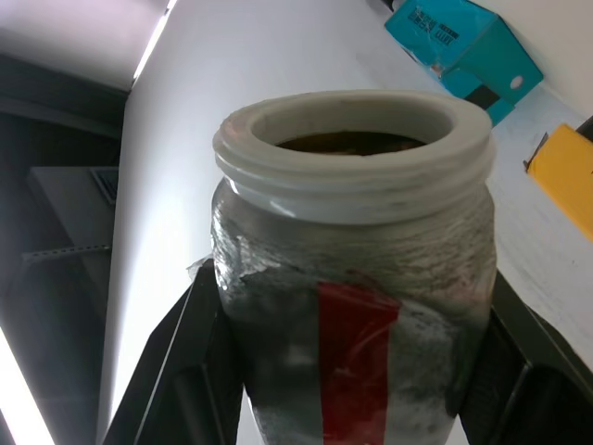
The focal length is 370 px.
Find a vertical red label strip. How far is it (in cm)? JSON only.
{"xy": [361, 422], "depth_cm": 6.7}
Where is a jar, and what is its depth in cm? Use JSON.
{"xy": [355, 261], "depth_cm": 5.5}
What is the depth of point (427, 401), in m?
0.066
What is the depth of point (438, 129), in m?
0.065
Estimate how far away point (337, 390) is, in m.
0.063
